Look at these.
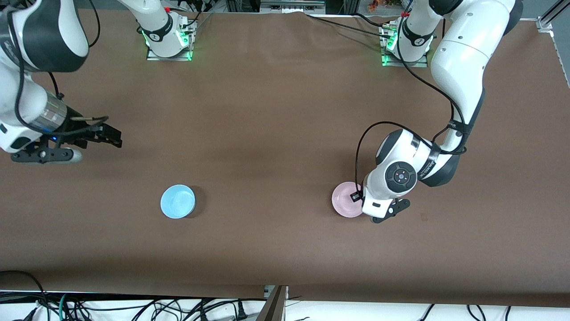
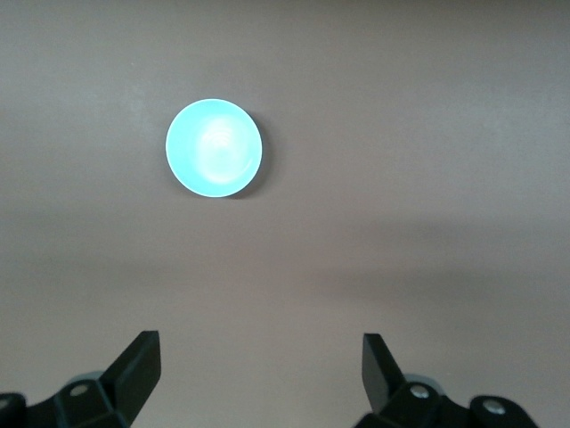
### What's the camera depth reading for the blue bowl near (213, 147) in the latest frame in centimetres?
46.9cm

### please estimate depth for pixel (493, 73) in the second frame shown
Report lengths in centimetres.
44.5cm

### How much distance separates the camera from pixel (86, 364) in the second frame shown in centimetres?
53.2cm

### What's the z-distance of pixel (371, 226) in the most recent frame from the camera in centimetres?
48.3cm

